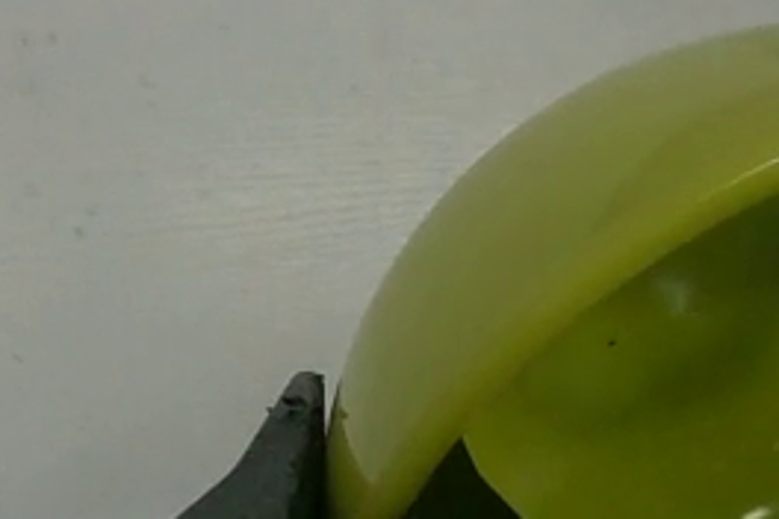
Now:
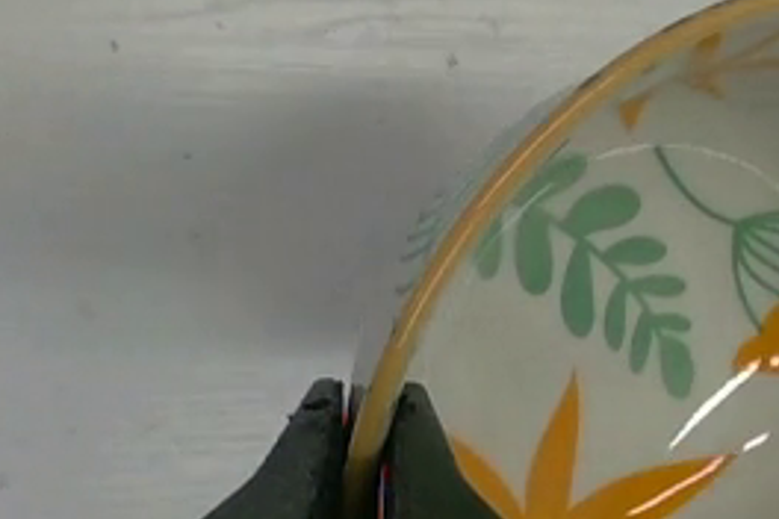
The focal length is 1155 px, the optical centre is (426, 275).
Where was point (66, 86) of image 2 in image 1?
out of view
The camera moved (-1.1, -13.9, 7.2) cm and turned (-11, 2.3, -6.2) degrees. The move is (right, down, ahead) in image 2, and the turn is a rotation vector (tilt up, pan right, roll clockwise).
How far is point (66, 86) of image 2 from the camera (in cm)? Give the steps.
In image 1: out of view, so can't triangulate
Depth by eye ≈ 24.4 cm
